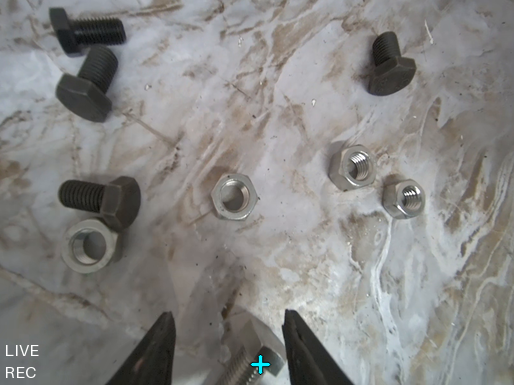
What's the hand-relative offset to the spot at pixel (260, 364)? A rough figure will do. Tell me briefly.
1 cm right, 2 cm down and 0 cm back.
